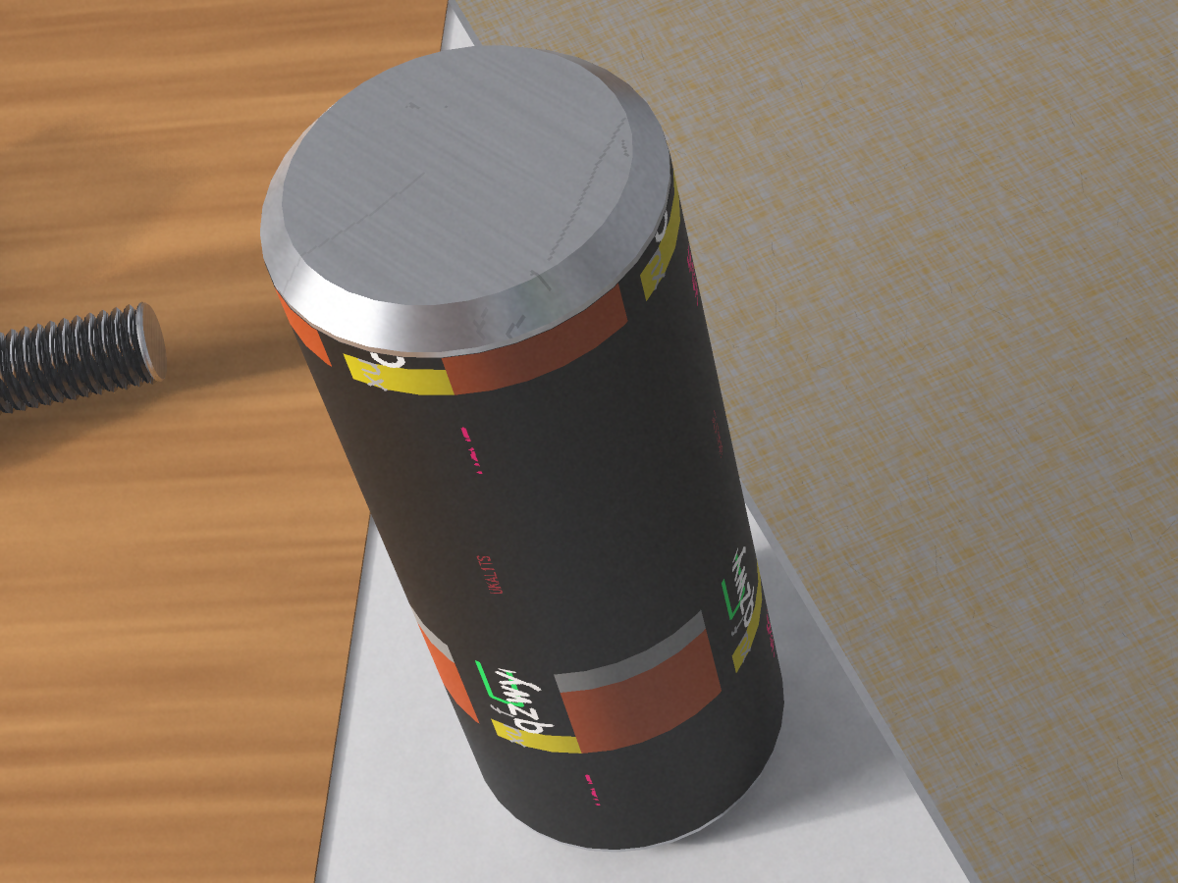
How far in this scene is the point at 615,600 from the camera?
32.3cm

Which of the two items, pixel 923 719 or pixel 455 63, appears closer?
pixel 455 63

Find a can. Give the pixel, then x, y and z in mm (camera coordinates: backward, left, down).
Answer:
(538, 431), at (-292, 6, -1)

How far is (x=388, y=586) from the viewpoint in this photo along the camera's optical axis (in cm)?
42.3

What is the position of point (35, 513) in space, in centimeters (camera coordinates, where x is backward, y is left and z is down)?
(-44.8, 10.6, 1.4)

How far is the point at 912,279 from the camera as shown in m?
1.702

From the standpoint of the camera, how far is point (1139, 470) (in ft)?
5.127

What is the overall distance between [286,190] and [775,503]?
1.317 meters

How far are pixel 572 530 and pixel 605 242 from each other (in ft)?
0.148

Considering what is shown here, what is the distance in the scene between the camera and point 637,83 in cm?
188.2

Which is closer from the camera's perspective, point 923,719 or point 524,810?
point 524,810

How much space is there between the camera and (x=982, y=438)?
1.603 metres

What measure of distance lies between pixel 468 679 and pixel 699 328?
0.070m

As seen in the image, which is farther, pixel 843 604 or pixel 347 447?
pixel 843 604

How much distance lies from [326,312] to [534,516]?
4.1 cm

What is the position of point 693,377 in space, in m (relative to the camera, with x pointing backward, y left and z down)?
(-0.310, -0.014, -0.009)

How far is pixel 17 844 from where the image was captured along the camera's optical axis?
1.319ft

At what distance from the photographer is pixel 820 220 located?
5.756 ft
